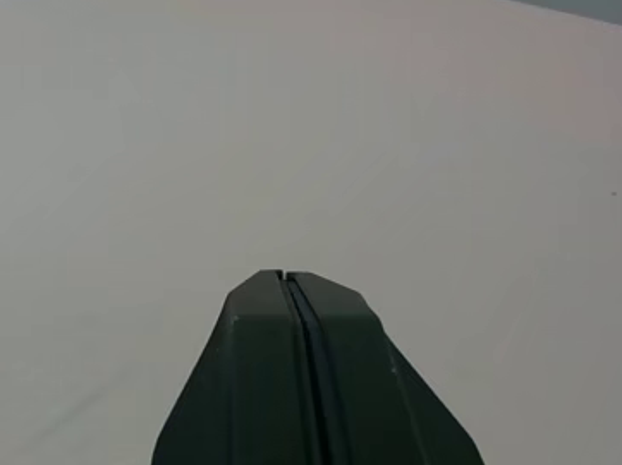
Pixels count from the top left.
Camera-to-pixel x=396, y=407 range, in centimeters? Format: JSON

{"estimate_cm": 6.8}

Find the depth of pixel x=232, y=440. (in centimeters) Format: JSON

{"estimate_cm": 6.1}

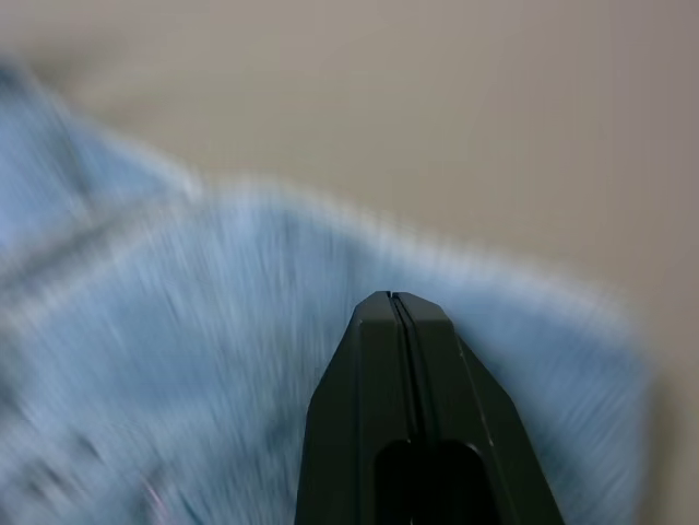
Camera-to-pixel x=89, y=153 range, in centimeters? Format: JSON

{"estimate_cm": 12.9}

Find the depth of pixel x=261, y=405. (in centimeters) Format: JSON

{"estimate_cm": 8.0}

